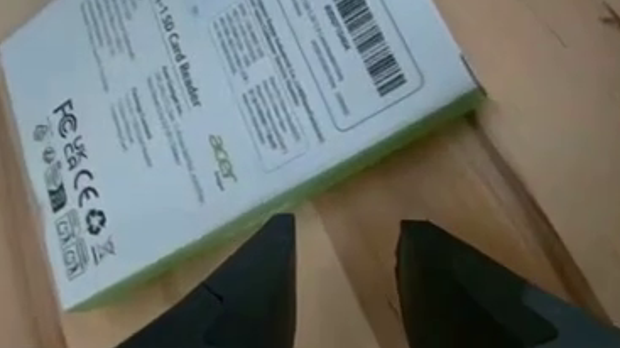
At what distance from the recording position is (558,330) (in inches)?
2.48

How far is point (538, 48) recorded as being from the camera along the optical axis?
113 mm

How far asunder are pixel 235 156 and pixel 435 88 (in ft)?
0.15

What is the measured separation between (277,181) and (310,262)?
0.075 ft

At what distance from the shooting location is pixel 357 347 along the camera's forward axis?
0.12 meters

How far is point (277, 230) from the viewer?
0.10m

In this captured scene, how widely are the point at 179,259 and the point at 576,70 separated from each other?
10.1cm

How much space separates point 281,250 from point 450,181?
4.7 centimetres

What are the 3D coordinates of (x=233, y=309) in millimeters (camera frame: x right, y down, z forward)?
(-9, 17, 68)

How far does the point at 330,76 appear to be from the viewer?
0.12 metres

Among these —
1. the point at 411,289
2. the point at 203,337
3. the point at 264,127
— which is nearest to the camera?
the point at 203,337

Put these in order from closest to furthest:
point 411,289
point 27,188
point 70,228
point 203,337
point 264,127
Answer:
point 203,337
point 411,289
point 264,127
point 70,228
point 27,188

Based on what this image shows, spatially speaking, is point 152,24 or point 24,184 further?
point 24,184

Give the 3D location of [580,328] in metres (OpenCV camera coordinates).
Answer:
(0.031, 0.018, 0.064)

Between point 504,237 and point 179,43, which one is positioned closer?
point 504,237

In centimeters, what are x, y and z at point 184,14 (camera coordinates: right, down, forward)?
(-3.1, -4.0, 13.4)

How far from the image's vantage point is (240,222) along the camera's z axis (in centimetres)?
12.8

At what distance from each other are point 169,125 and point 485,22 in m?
0.08

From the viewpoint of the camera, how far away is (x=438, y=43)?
10.8 cm

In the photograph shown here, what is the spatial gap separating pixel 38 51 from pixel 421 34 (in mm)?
112

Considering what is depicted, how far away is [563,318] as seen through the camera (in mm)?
66

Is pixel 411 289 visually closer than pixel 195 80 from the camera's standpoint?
Yes

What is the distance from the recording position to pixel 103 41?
145 millimetres
